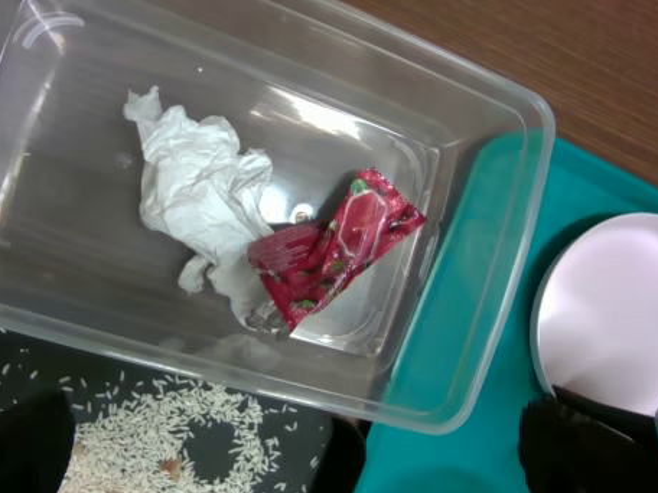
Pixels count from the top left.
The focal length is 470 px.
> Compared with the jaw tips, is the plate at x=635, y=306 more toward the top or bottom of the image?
Top.
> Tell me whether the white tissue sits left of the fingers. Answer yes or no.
Yes.
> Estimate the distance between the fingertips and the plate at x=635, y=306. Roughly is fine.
About 391 mm.
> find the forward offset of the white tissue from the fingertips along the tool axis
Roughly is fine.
About 180 mm.
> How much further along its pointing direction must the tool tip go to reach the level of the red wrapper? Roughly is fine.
About 190 mm.
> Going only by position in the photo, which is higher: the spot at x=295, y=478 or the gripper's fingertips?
The gripper's fingertips.
